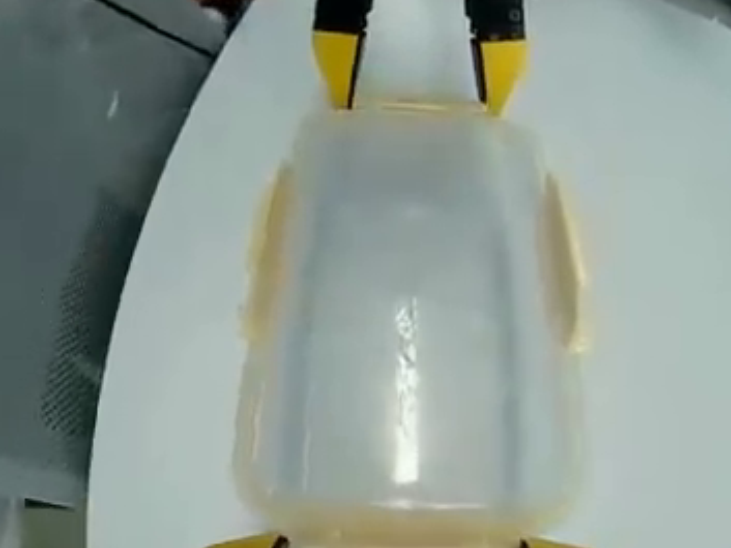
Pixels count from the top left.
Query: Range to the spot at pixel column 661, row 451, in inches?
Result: 6.8 in
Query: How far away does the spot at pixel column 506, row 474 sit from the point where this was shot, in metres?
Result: 0.153 m
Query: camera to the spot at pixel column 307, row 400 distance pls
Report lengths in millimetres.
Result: 176 mm
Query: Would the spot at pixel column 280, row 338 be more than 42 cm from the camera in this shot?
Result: no
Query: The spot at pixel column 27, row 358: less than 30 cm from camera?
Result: yes
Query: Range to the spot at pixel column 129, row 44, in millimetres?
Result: 295 mm
